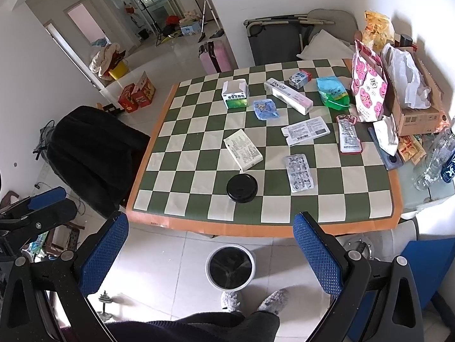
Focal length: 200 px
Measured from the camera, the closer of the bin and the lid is the lid.
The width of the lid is 3.5in.
